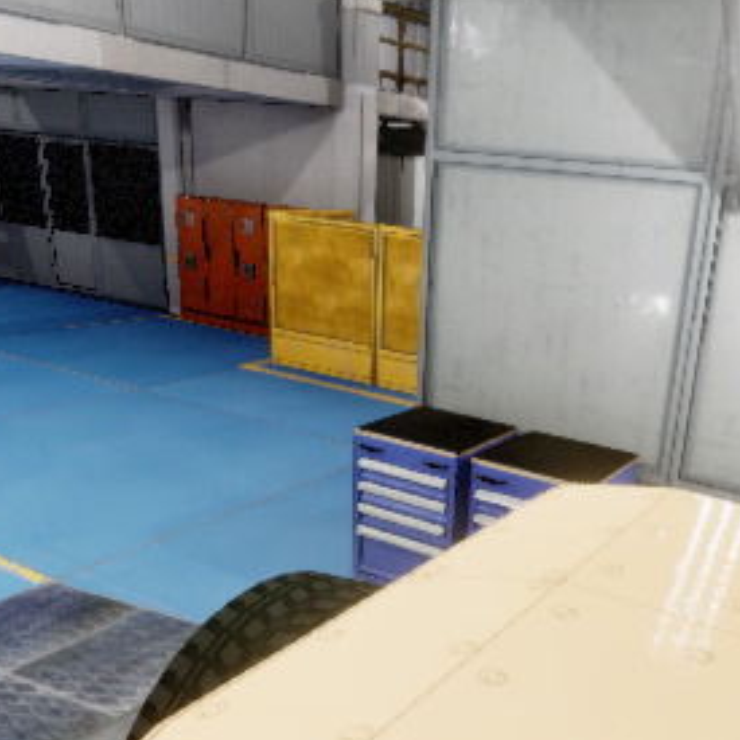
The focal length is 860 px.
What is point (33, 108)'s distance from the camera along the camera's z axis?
19389 millimetres

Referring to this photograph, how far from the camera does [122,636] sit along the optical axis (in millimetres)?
5649

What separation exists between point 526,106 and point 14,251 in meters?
17.2

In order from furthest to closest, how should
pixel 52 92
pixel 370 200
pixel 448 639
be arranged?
1. pixel 52 92
2. pixel 370 200
3. pixel 448 639

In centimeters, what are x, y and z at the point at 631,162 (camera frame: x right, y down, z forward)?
(161, -123, 527)

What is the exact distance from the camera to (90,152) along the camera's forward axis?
18.6 metres

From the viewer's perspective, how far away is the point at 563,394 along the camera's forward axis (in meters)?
5.76

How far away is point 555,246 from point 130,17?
7977mm

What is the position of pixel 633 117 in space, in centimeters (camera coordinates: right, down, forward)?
(161, -148, 522)

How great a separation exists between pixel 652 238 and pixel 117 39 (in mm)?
8391

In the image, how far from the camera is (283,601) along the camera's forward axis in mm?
2132

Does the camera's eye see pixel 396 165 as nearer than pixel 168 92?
No

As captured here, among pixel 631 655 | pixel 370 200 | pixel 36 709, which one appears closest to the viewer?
pixel 631 655

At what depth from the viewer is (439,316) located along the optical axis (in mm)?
6295

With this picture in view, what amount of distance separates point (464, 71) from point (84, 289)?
49.3 ft

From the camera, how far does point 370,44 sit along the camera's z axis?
1474cm

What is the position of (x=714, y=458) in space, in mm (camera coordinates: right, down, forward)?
(2197, 561, 5162)

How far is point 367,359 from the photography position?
1292 centimetres

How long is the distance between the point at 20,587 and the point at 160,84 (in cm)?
1130

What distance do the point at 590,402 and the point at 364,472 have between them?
62.4 inches

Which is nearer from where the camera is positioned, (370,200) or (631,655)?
(631,655)

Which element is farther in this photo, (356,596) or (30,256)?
(30,256)

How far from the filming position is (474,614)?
1.59m
